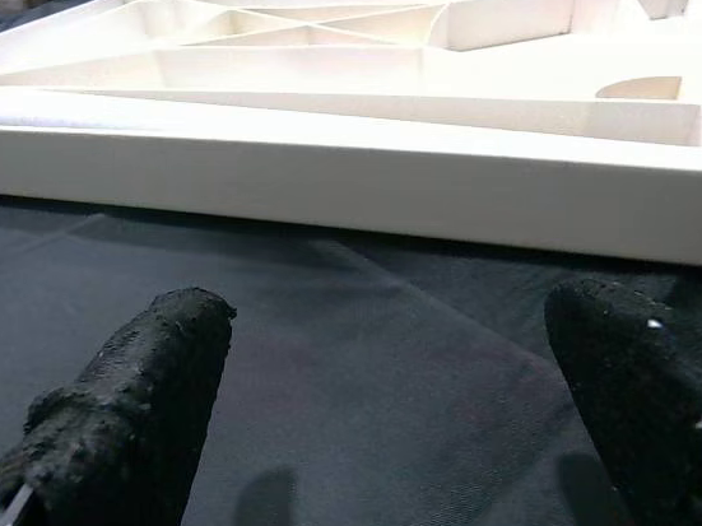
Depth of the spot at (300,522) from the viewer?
12.1 cm
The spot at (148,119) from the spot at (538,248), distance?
15.7 cm
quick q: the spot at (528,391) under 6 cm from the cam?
No
